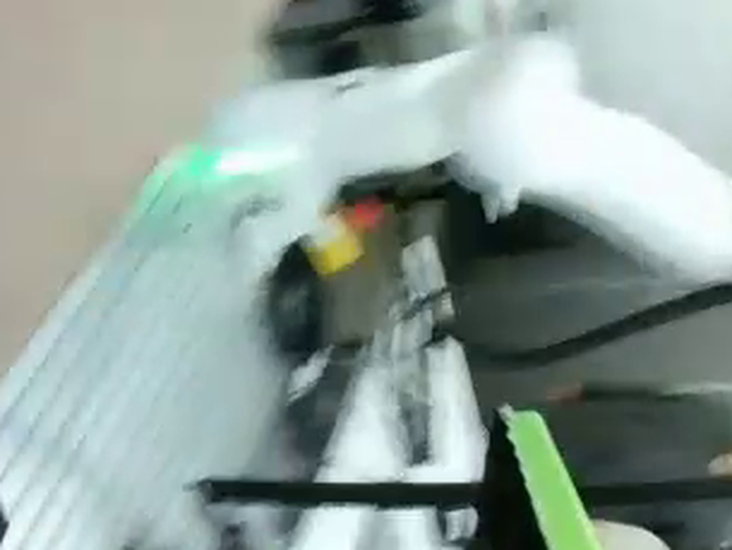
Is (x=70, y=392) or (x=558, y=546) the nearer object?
(x=558, y=546)

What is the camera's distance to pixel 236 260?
1.03m

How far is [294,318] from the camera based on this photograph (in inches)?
45.52

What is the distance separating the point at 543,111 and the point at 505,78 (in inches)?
2.07

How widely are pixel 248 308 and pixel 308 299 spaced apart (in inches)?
5.56

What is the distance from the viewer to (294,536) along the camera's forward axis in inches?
38.39

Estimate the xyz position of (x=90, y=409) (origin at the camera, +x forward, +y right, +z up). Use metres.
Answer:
(0.769, -0.251, -0.126)

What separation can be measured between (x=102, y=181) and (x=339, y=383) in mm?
649

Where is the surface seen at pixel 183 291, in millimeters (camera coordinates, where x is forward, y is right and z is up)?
(925, -196, -19)

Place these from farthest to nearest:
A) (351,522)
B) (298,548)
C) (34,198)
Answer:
(351,522)
(298,548)
(34,198)

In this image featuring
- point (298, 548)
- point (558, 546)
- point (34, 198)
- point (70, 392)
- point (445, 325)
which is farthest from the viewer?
point (445, 325)

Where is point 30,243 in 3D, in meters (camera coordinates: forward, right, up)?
(0.507, -0.205, 0.018)

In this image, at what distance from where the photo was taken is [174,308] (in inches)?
35.81

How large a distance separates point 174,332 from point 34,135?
0.42m

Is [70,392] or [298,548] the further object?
[298,548]

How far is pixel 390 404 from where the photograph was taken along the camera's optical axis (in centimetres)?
121.8

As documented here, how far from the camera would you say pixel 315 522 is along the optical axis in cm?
100.1

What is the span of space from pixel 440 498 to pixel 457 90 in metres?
0.44

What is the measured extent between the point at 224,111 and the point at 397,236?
38.8cm

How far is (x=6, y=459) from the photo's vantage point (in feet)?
2.16

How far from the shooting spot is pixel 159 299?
0.89 metres

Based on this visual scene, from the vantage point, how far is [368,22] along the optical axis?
2.15m

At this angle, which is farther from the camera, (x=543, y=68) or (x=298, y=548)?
(x=298, y=548)
